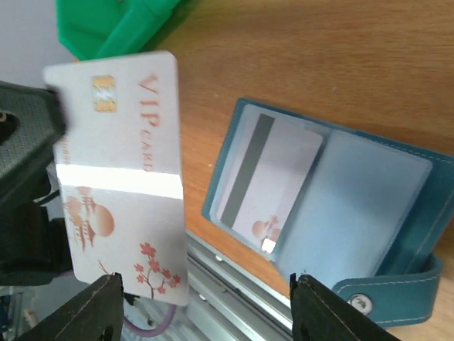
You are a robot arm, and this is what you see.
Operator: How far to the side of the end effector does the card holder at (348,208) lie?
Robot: Right: 2.9 inches.
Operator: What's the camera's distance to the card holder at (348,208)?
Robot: Around 6.2 inches.
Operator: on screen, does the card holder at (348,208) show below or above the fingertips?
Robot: Above.
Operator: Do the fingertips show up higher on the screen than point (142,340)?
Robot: Yes.
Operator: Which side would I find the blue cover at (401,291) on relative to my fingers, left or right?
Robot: Right.
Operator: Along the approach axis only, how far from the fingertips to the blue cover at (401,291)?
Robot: Around 0.5 inches.
